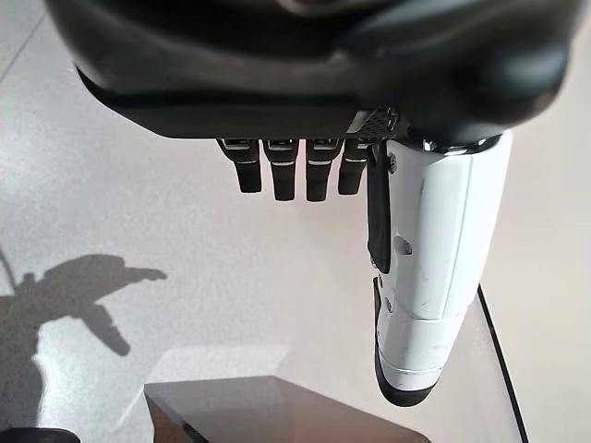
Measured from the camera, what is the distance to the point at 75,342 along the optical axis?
1.513 feet

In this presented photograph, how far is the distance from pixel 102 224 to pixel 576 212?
1.551 metres

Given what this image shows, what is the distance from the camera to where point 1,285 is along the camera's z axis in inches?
16.90

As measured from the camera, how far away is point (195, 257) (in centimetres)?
61.7

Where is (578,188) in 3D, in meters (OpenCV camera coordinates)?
(1.060, -0.111, 1.155)

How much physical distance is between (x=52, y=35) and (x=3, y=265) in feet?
1.478

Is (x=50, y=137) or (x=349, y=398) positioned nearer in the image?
(x=50, y=137)

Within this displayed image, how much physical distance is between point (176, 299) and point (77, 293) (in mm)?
156

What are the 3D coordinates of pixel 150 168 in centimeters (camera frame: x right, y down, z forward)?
(-31.5, -10.0, 61.3)

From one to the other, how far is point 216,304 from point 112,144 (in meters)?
0.375

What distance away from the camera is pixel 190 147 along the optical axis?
0.684 meters

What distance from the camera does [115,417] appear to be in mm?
467

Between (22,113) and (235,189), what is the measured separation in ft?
1.312

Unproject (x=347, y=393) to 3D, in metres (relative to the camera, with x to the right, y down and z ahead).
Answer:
(0.111, 0.448, 0.763)

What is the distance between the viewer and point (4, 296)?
42.8 cm

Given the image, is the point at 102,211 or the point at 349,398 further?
the point at 349,398

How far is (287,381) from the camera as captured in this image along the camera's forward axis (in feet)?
2.150

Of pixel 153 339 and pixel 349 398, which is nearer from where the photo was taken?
pixel 153 339

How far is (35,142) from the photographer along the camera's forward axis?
0.506 meters

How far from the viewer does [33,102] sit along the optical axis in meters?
0.523

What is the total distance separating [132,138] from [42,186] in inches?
7.01
